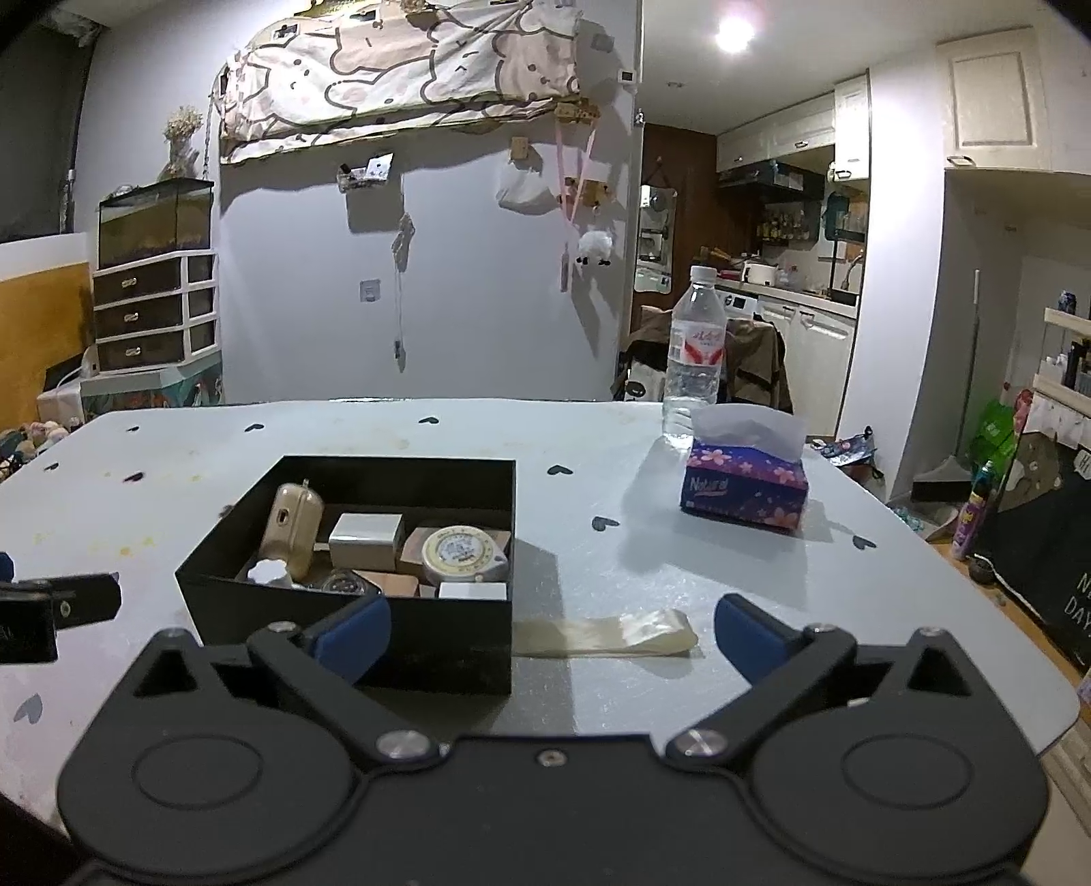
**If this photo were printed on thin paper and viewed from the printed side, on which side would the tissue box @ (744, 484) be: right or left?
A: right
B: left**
A

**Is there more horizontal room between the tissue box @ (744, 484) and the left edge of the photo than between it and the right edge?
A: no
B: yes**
B

